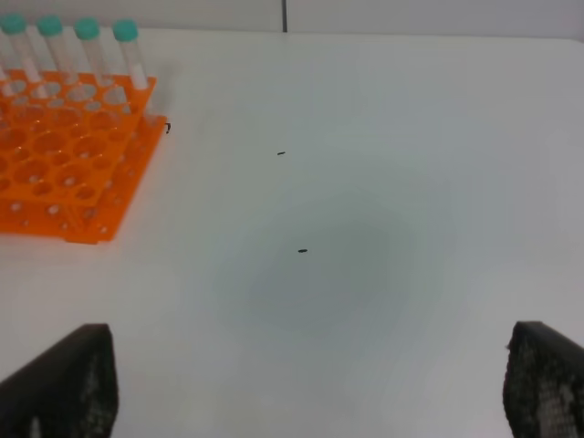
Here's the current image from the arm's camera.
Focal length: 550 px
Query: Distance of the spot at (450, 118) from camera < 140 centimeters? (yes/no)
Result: Yes
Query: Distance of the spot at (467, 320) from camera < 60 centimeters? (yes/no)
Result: Yes
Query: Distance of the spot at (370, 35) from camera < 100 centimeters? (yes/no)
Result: Yes
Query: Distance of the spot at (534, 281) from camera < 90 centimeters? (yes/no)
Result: Yes
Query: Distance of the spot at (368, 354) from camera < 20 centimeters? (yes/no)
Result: No
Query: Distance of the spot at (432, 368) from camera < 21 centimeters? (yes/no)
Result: No
